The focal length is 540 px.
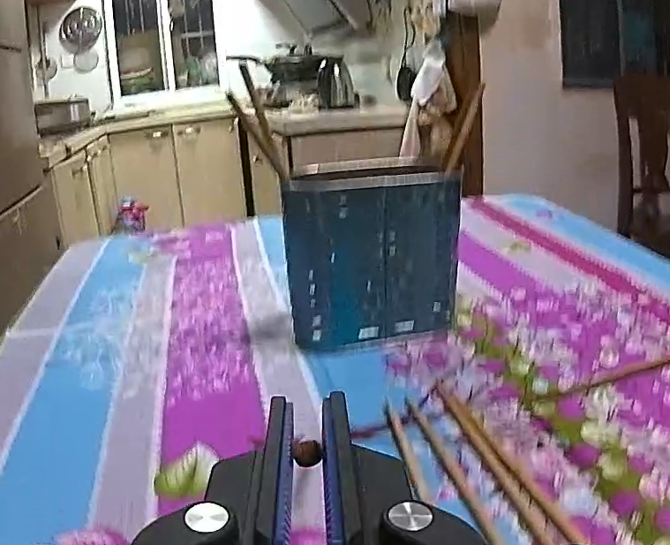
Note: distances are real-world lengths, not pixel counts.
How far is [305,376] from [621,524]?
0.258m

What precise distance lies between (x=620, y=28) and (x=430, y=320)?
6.699ft

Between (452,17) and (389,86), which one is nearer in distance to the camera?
(452,17)

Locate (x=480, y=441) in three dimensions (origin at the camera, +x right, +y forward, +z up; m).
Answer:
(0.094, 0.330, -0.108)

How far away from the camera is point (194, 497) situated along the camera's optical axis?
0.974 ft

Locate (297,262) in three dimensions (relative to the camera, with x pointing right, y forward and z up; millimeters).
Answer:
(-30, 437, 8)

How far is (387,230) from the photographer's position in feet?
1.397

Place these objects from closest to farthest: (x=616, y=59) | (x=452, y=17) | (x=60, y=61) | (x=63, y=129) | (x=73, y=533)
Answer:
1. (x=73, y=533)
2. (x=452, y=17)
3. (x=616, y=59)
4. (x=63, y=129)
5. (x=60, y=61)

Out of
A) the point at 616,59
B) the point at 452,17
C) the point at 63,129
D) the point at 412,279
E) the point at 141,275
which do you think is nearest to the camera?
the point at 412,279

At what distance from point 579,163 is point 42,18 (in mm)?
3237

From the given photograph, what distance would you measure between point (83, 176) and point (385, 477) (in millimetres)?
2232

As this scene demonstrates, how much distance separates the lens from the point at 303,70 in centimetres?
228.5

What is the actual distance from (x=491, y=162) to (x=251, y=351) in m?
1.455

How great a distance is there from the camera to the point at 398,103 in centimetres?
216.0

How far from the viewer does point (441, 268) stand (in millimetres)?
453

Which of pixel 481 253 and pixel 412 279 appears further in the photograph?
pixel 481 253

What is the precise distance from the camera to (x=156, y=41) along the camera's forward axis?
3.326 metres

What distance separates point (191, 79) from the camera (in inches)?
137.34

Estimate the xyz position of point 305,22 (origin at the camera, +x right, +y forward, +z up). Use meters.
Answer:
(-0.148, 2.777, 1.379)

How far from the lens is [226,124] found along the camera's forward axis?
3.095 m

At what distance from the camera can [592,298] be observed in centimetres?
52.0

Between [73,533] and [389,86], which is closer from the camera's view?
[73,533]

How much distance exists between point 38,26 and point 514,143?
301.3 centimetres
